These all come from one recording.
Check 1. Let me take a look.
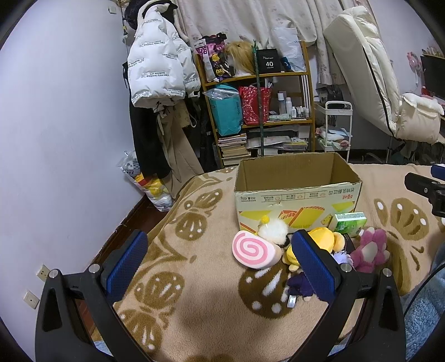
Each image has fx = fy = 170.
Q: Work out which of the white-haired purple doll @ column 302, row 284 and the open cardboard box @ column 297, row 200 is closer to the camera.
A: white-haired purple doll
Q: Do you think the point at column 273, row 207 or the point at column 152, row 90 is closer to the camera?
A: point at column 273, row 207
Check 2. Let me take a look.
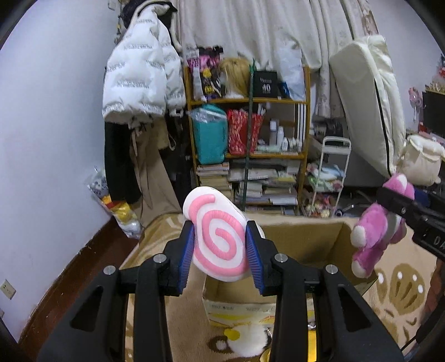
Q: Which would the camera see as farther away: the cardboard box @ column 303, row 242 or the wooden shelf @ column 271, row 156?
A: wooden shelf
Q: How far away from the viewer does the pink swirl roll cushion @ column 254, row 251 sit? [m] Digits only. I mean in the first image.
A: 0.252
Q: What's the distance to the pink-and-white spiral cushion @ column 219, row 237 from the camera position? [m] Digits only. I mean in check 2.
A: 0.108
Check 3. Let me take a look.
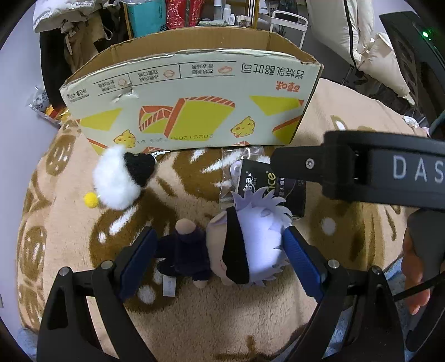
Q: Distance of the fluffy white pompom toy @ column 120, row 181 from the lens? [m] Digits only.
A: 0.127
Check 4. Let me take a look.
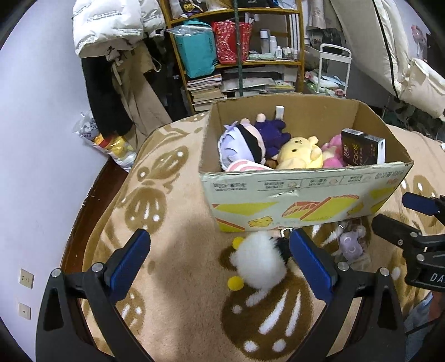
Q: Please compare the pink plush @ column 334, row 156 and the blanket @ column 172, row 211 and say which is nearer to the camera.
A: pink plush
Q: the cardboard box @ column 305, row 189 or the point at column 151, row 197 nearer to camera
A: cardboard box @ column 305, row 189
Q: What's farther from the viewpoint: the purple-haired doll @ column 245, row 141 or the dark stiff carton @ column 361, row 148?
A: purple-haired doll
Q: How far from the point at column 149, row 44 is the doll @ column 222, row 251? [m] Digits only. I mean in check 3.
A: 0.273
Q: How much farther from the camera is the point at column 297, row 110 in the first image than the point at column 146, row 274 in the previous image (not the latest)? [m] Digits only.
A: 0.896
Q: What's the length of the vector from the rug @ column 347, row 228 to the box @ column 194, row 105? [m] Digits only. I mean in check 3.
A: 0.211
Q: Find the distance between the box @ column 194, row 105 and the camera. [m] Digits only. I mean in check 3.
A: 0.138
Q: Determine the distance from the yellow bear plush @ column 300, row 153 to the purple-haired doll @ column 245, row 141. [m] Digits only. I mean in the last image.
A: 0.072
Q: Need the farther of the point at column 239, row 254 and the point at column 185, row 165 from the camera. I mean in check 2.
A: point at column 185, row 165
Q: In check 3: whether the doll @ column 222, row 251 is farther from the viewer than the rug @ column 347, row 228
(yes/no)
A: No.
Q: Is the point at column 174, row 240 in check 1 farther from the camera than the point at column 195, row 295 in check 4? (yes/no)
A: Yes.
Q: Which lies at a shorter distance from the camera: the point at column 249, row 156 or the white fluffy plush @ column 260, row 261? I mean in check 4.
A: white fluffy plush @ column 260, row 261
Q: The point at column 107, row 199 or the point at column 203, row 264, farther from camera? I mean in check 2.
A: point at column 107, row 199
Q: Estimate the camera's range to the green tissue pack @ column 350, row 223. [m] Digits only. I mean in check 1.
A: 0.240
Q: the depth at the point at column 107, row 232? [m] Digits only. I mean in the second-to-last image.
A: 0.143
